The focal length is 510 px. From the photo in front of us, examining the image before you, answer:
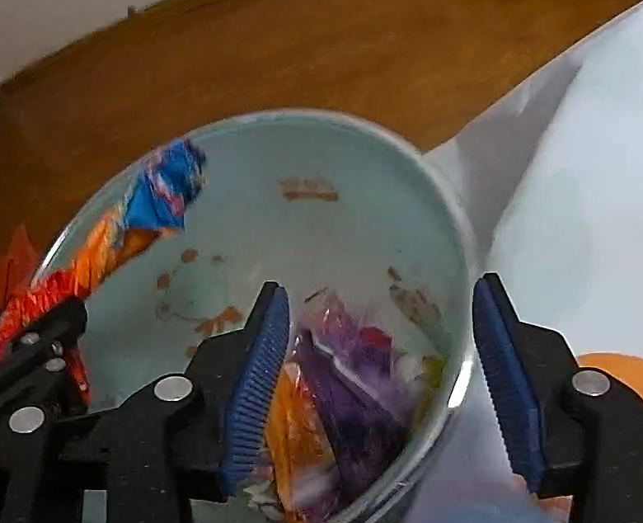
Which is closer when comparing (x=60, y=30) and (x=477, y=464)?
(x=477, y=464)

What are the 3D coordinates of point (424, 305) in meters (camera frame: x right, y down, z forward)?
(0.062, 0.028, 0.308)

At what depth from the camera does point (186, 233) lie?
0.31 m

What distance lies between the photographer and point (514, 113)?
0.34 meters

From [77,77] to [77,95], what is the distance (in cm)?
15.1

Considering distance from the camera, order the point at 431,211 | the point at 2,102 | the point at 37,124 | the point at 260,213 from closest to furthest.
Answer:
the point at 431,211 → the point at 260,213 → the point at 37,124 → the point at 2,102

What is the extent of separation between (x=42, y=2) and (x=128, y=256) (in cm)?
203.6

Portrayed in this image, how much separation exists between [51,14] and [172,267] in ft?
6.47

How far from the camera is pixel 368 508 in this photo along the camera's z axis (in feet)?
0.45

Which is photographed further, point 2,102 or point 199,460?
point 2,102

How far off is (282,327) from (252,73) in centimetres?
139.7

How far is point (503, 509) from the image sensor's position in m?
0.12

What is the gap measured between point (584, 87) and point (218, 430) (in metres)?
0.20

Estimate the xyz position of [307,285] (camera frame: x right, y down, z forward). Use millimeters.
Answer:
(-9, 17, 347)

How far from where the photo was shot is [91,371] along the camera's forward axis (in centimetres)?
26.5

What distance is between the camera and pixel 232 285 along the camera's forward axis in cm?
34.7

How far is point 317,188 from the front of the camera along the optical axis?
0.930ft

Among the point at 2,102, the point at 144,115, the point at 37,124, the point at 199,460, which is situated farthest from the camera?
the point at 2,102

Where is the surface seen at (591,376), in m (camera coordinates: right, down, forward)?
(0.043, 0.021, 0.074)

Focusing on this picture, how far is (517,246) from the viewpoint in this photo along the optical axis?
0.16 meters

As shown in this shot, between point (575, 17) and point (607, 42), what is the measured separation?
119.3cm

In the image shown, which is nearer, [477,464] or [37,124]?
[477,464]

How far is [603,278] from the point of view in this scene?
14.3 centimetres
